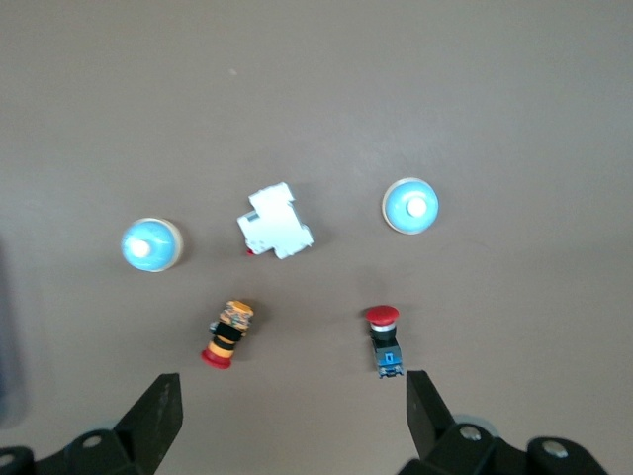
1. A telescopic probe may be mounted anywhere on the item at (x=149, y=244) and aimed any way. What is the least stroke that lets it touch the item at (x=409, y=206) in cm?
23.5 centimeters
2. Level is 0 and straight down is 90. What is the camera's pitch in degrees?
83 deg
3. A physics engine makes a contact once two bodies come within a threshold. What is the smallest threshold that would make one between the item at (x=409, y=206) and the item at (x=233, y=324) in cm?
18.8 centimeters
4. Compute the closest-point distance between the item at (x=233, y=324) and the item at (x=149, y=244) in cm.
7.6 centimeters
